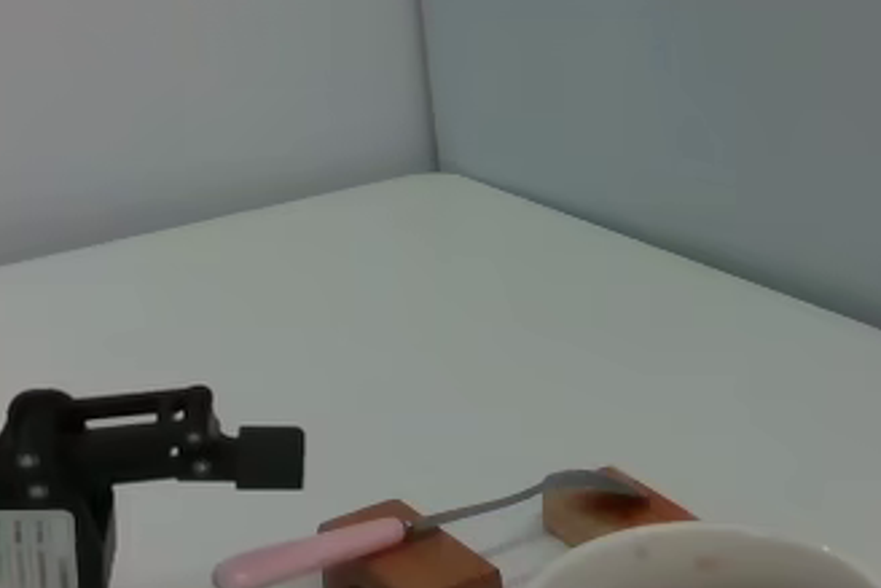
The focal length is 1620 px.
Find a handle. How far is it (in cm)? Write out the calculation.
Location: (277, 562)
Endpoints: (216, 582), (400, 522)
Apparent size = √((400 − 216)² + (582 − 522)²) = 194 px
Actual size ≈ 5.9 cm
Distance from the camera = focal length × actual size ÷ apparent size = 1620 × 5.9 ÷ 194 = 49.3 cm
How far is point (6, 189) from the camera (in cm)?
89.9
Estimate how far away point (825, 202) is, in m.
0.721
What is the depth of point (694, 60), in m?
0.777
